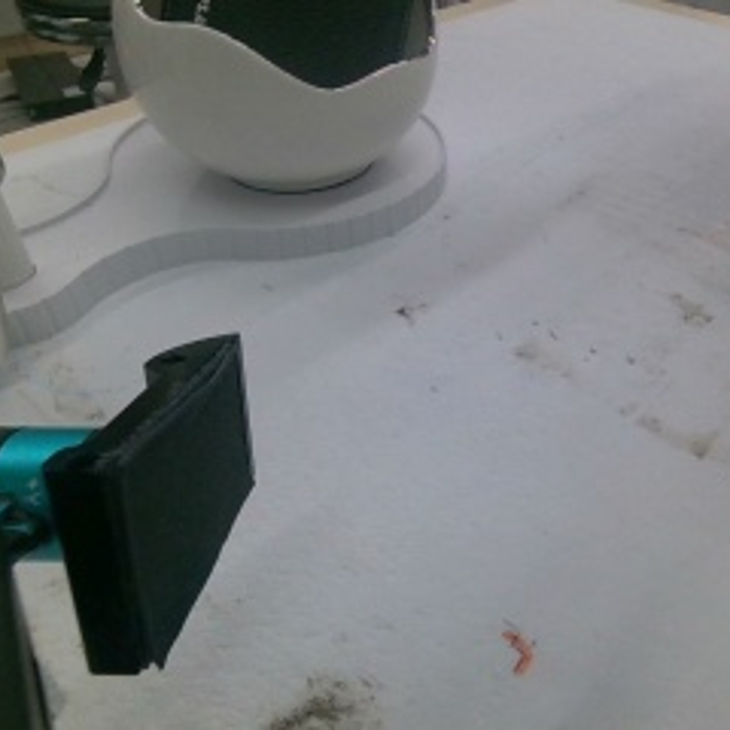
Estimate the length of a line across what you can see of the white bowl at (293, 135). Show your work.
Physical span ≈ 11.4 cm
Edges: (129, 85), (409, 125)
Span in the image = √((409 − 129)² + (125 − 85)²) = 283 px
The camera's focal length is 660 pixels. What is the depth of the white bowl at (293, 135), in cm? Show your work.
Distance = focal length × physical span / span in the image = 660 × 11.4 / 283 = 26.6 cm
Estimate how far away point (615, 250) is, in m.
0.31
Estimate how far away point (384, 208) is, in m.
0.30
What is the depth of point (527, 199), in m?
0.34
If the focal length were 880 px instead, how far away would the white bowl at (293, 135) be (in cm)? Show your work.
Distance = focal length × physical span / span in the image = 880 × 11.4 / 283 = 35.4 cm
